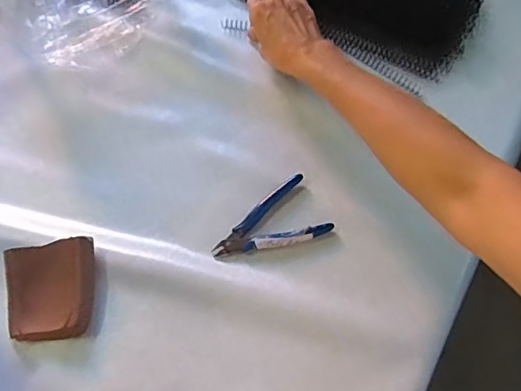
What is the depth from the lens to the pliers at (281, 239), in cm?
49.8
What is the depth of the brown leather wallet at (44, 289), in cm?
47.7
